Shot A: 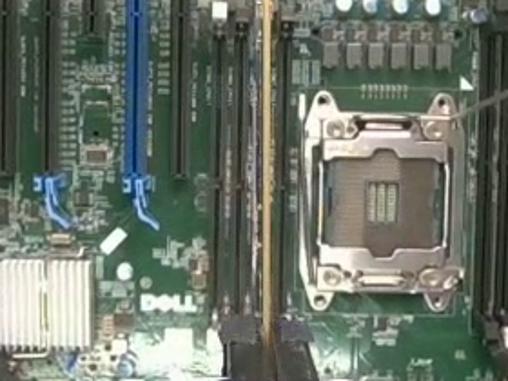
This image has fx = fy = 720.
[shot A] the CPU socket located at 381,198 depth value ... 13.4 inches
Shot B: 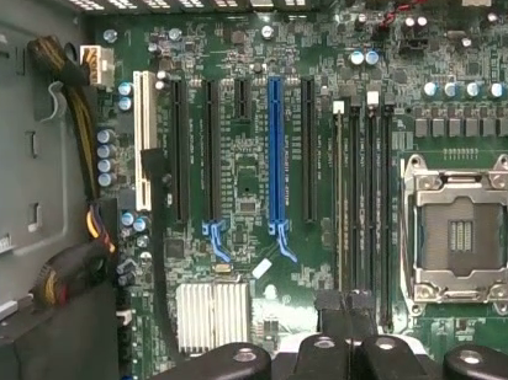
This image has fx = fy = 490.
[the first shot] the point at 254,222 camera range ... 13.4 inches
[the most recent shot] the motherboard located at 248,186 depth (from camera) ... 12.4 inches
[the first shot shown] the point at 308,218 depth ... 13.4 inches
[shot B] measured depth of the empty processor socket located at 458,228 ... 11.7 inches
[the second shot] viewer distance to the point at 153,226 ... 12.3 inches
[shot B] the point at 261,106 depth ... 12.1 inches
